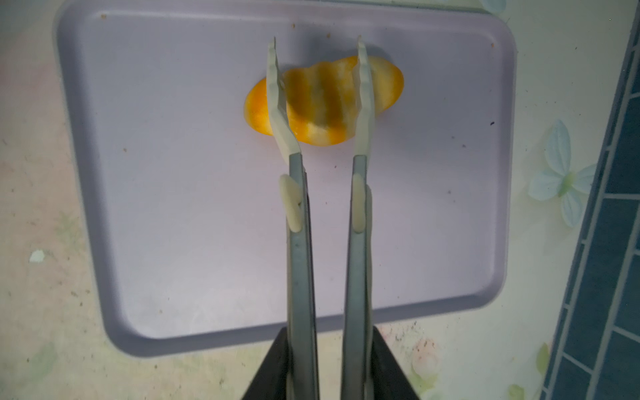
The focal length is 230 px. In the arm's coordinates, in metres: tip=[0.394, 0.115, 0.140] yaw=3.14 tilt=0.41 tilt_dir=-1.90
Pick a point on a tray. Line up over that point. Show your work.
Tray: pixel (163, 64)
Where the gripper would land: (323, 338)
Error right in the image ≈ -0.112 m
Error up in the image ≈ 0.153 m
Image right, in the arm's axes = (cos(yaw), sin(yaw)) = (cos(3.14), sin(3.14)) = (-1.000, 0.002)
Image up, in the arm's axes = (-sin(yaw), cos(yaw)) = (-0.002, -1.000)
Move = error right × image right + error up × image up = -0.112 × (-1.000, 0.002) + 0.153 × (-0.002, -1.000) = (0.112, -0.153) m
New position = tip + move = (0.394, 0.115) + (0.112, -0.153) = (0.506, -0.038) m
Distance to move = √(0.112² + (-0.153)²) = 0.190 m
Lined up to begin with (within 0.02 m)? 0.190 ≥ 0.02, so no
